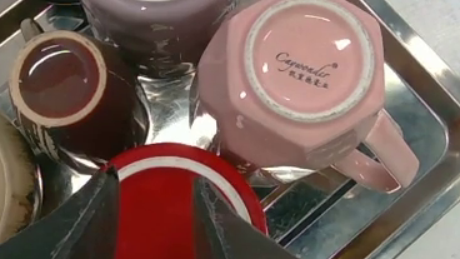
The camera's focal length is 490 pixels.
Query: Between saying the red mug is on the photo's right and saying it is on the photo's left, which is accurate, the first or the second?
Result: the second
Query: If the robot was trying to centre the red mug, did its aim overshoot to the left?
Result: no
